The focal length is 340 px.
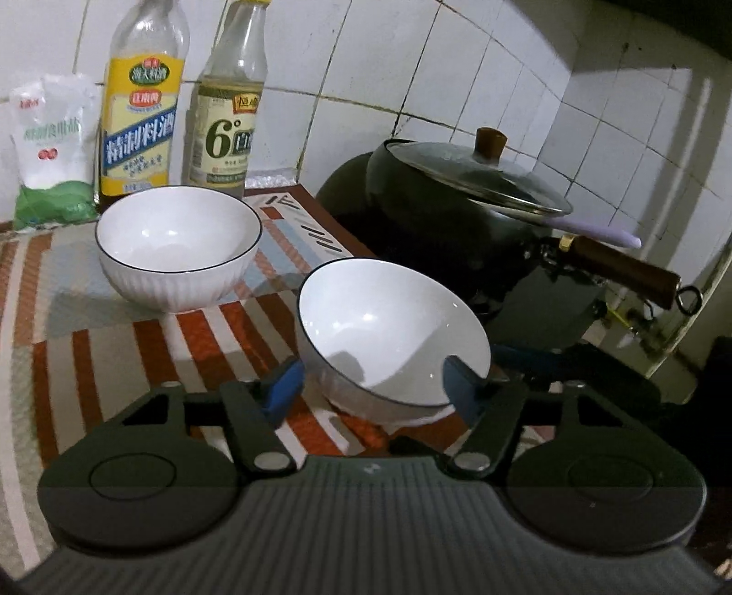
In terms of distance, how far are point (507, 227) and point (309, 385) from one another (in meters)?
0.239

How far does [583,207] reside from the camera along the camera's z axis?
0.808 m

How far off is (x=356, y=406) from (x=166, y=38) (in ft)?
1.052

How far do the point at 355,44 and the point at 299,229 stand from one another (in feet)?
0.843

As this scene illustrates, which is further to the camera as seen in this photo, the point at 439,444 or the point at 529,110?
the point at 529,110

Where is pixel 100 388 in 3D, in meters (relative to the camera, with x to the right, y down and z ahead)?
(-0.154, 0.061, 0.144)

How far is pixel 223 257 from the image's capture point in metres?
0.248

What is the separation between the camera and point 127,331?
0.599ft

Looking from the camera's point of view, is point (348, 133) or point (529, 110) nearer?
point (348, 133)

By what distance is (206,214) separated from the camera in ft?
0.806

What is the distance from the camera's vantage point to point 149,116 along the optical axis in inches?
8.94

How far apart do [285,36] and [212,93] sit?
126 millimetres

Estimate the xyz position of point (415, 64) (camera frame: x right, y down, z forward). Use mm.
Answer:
(68, -328, 437)

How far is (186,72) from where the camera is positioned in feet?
0.878

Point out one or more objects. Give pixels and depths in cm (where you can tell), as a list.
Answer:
- black lidded wok [471, 202]: 31.2 cm
- mat [92, 348]: 16.0 cm
- white salt bag [50, 147]

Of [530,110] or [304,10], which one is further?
[530,110]

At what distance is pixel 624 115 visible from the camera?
647 mm

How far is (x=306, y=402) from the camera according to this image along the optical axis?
0.194 metres
